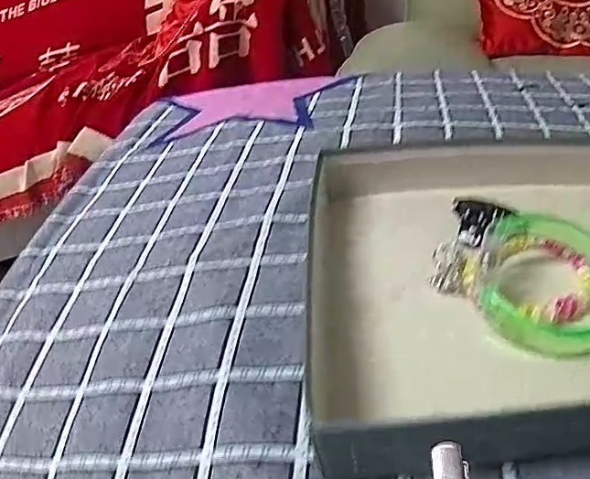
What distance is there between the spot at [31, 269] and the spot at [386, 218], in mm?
244

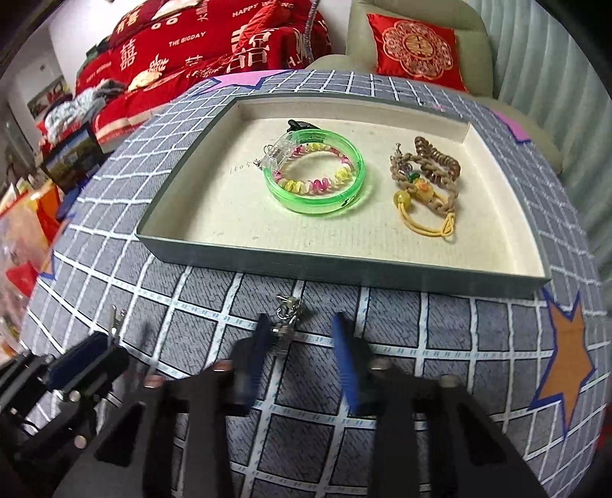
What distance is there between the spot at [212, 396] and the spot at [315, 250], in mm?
108

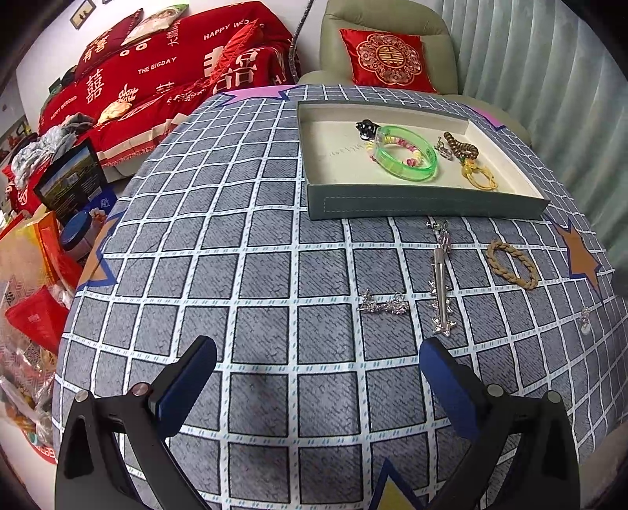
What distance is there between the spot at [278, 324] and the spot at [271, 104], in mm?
405

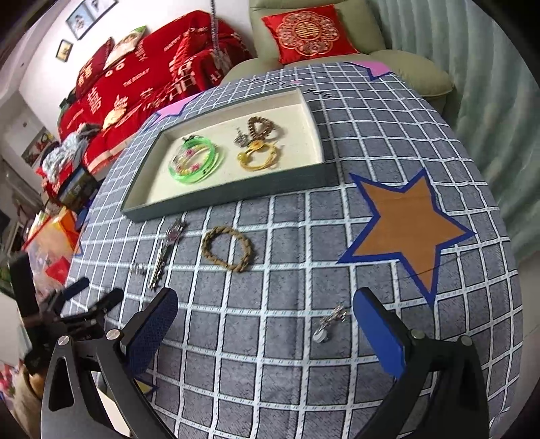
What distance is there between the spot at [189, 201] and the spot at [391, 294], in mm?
237

